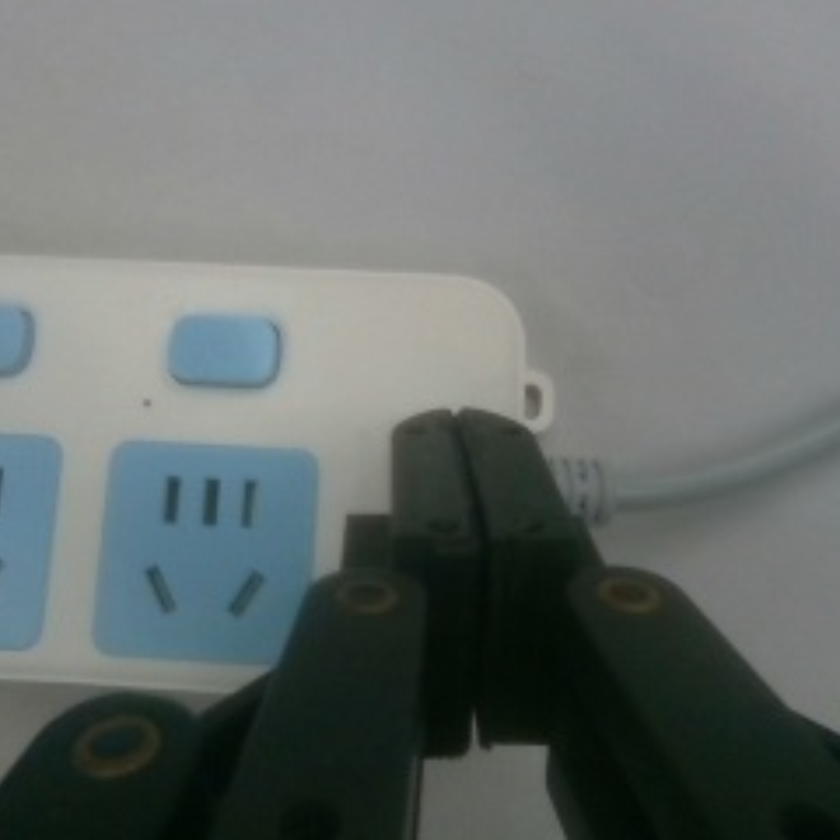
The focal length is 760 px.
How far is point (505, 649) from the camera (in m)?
0.08
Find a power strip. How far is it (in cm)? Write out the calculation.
Position in the image: (15, 463)
Endpoints: (83, 681), (102, 265)
Size in pixels = sqrt((102 - 83)^2 + (681 - 265)^2) = 416 px
Physical size: about 6.8 cm
Distance from the camera = focal length * physical size / size in pixels = 760 * 6.8 / 416 = 12.4 cm
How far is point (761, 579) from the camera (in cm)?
14.9
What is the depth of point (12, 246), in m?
0.16
